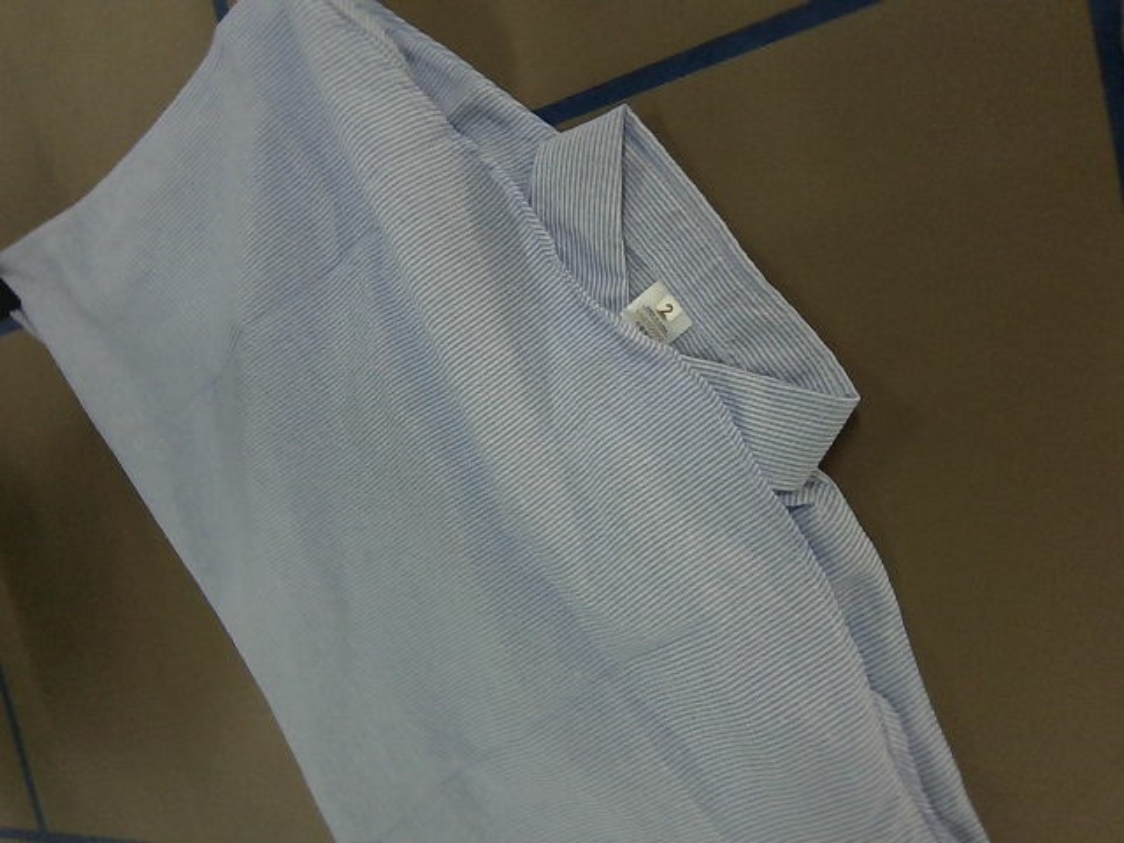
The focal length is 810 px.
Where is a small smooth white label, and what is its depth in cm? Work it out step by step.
Location: (657, 311)
Opposite edges: (639, 295), (673, 337)
Apparent size = sqrt((673 - 639)^2 + (337 - 295)^2) = 54 px
Actual size: about 2.3 cm
Depth = focal length * actual size / apparent size = 810 * 2.3 / 54 = 34.5 cm
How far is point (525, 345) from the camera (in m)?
0.351
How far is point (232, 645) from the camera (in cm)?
51.5
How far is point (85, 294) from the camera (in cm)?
48.7
